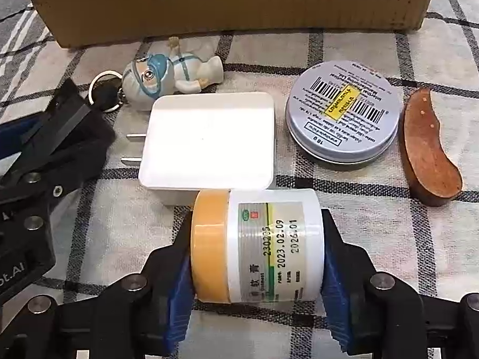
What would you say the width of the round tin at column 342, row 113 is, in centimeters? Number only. 4.8
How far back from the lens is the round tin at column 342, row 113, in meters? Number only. 0.133
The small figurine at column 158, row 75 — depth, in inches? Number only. 5.9
